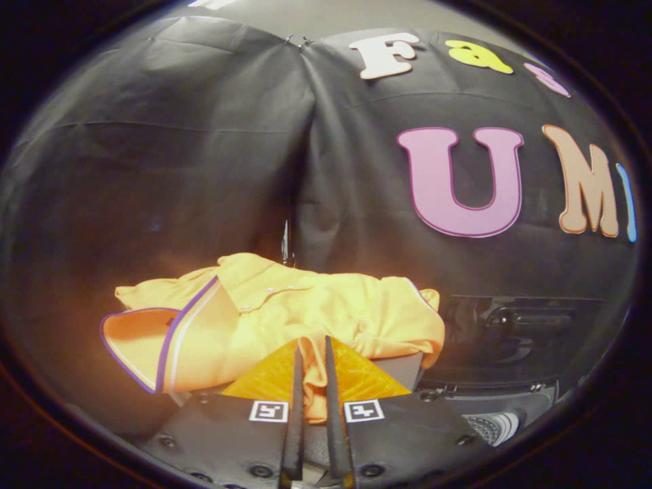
### Check which of point (142,181) and point (327,121) is farther from the camera.
point (327,121)

### the depth at point (497,164)?
roughly 34.2 centimeters

### I'd like the distance from the camera to point (481,212).
roughly 37.9 centimeters

### Now determine: point (418,245) or point (247,413), which is farther from the camera?
point (418,245)

### What's the distance to point (475,154) from the camera position?
roughly 36.8 centimeters

